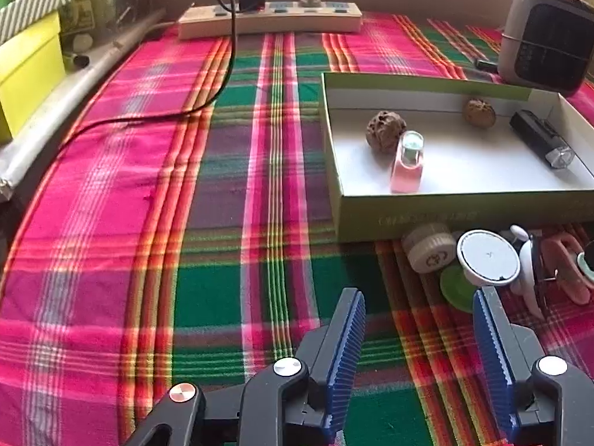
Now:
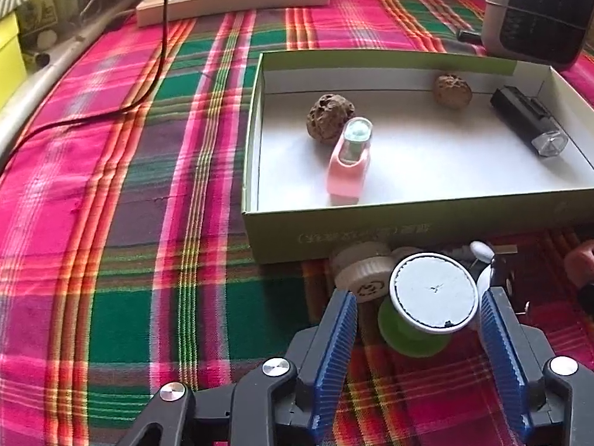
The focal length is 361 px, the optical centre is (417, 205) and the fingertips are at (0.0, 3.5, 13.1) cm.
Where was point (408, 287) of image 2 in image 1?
[470, 252]
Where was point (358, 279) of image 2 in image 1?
[430, 250]
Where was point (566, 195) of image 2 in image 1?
[578, 194]
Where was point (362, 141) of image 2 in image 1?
[417, 150]
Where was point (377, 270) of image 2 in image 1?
[444, 242]
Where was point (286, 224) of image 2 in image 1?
[371, 207]
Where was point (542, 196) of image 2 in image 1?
[560, 194]
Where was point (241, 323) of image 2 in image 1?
[328, 290]
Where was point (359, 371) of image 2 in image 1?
[427, 325]
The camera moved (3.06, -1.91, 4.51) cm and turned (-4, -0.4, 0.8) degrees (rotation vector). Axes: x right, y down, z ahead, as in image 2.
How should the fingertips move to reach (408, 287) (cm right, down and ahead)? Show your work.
In image 1: (470, 252)
Lens distortion: small
Without the rotation = (470, 252) rotated by (4, 0.4, -0.8) degrees = (473, 226)
Shift in x = 473 − 408 = 65 px
Pixels from centre = 473 − 417 = 56 px
Depth = (focal length × move right − pixels from centre × move ahead) ÷ shift = (361 × 3.06 − 56 × 4.51) ÷ 65 = (1104.66 − 252.56) ÷ 65 = 852.1 ÷ 65 = 13.1 cm
Right of the camera = (x − centre x) × depth ÷ focal length = (408 − 417) × 13.1 ÷ 361 = -0.3 cm
Down from the camera = (y − centre y) × depth ÷ focal length = (287 − 205) × 13.1 ÷ 361 = 3.0 cm
Offset = (right, down, depth) − fingertips = (-0.3, 3.0, 13.1) − (0.0, 3.5, 13.1) = (-0.3, -0.5, 0.0) cm
Would closing now pinch that exact spot? yes
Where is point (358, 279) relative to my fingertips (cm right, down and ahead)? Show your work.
In image 1: (430, 250)
Lens distortion: small
Without the rotation = (430, 250) rotated by (4, 0.4, -0.8) degrees = (433, 224)
Shift in x = 433 − 358 = 75 px
Pixels from centre = 433 − 417 = 16 px
Depth = (focal length × move right − pixels from centre × move ahead) ÷ shift = (361 × 3.06 − 16 × 4.51) ÷ 75 = (1104.66 − 72.16) ÷ 75 = 1032.5 ÷ 75 = 13.8 cm
Right of the camera = (x − centre x) × depth ÷ focal length = (358 − 417) × 13.8 ÷ 361 = -2.3 cm
Down from the camera = (y − centre y) × depth ÷ focal length = (279 − 205) × 13.8 ÷ 361 = 2.8 cm
Offset = (right, down, depth) − fingertips = (-2.3, 2.8, 13.8) − (0.0, 3.5, 13.1) = (-2.3, -0.7, 0.7) cm
Would closing now pinch that exact spot? maybe
